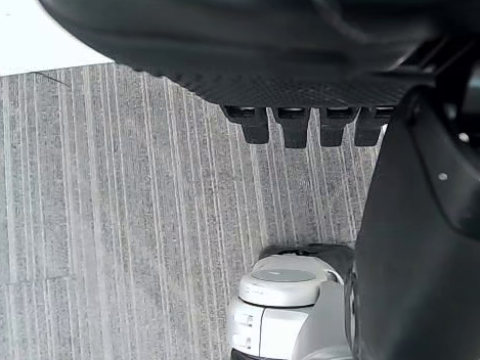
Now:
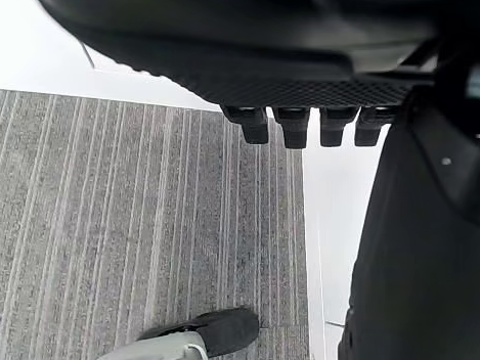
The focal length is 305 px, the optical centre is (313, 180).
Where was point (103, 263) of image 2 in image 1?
[220, 200]
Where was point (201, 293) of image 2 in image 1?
[301, 216]
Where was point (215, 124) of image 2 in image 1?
hidden
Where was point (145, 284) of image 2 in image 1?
[256, 213]
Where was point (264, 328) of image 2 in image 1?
hidden
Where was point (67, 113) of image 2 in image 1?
hidden
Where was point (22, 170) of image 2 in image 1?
[137, 132]
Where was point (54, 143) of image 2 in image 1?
[155, 105]
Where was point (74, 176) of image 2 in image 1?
[178, 131]
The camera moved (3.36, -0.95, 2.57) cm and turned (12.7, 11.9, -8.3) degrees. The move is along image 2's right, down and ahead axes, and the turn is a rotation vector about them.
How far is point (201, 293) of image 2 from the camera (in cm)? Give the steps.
Same point in image 1: (301, 216)
Lens distortion: small
Without the rotation = (301, 216) rotated by (-12.7, -11.9, 8.3) degrees = (223, 283)
Shift in x = 223 − 201 = 22 px
Pixels from centre = 223 − 313 = -90 px
Depth = (focal length × move right − pixels from centre × move ahead) ÷ shift = (305 × 3.36 − (-90) × 2.57) ÷ 22 = (1024.8 − (-231.3)) ÷ 22 = 1256.1 ÷ 22 = 57.1 cm
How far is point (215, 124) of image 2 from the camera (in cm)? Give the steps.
Same point in image 1: hidden, so can't triangulate
Depth by eye ≈ 67.7 cm
